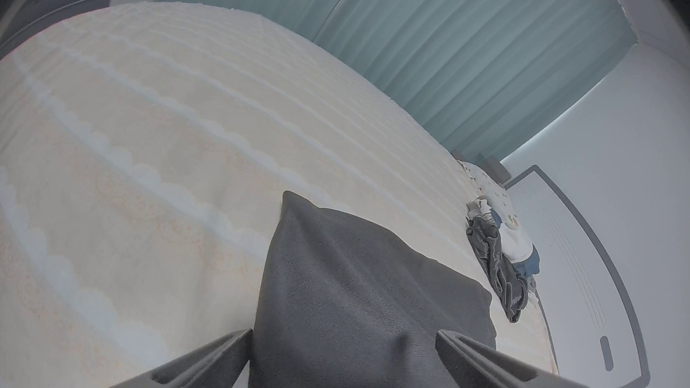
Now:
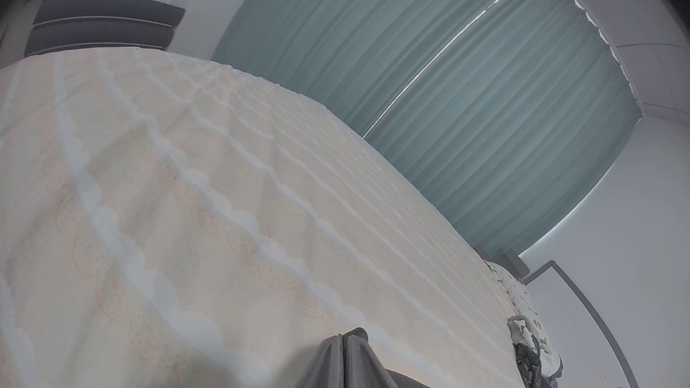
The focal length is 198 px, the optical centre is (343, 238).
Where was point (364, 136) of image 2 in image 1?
[314, 40]
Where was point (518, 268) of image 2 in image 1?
[499, 173]
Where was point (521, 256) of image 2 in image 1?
[502, 162]
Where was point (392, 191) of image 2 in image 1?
[303, 59]
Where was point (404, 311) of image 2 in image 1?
[202, 87]
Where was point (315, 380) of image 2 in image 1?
on the gripper
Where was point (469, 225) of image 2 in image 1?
[442, 127]
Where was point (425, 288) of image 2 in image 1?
[265, 91]
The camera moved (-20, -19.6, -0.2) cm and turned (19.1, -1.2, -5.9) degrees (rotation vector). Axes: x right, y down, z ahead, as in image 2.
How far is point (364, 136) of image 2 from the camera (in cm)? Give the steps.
In image 1: (314, 40)
Lens distortion: too large to triangulate
Depth by eye ≈ 134.3 cm
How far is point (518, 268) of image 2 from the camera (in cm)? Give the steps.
In image 1: (499, 173)
Lens distortion: too large to triangulate
Depth by eye ≈ 130.5 cm
